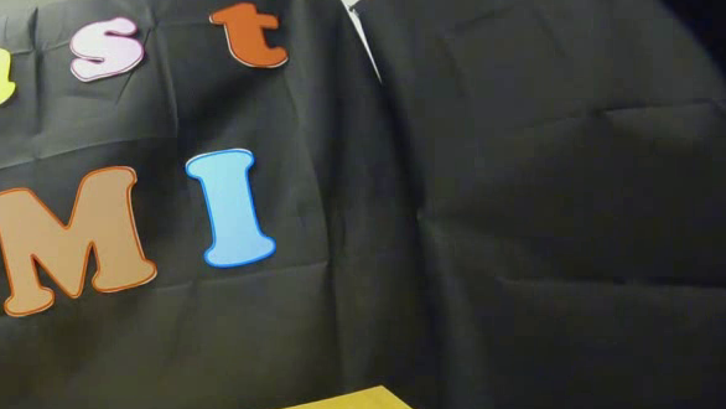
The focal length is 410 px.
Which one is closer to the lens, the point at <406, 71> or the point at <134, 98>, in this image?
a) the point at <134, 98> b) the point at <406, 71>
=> a
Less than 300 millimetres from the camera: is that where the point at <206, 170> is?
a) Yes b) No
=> b
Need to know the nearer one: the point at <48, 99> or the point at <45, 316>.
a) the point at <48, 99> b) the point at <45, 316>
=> b
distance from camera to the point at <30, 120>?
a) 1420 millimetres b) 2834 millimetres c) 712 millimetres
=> c
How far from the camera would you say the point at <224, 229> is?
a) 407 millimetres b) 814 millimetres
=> b
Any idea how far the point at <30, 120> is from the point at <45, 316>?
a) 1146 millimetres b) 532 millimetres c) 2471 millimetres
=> b
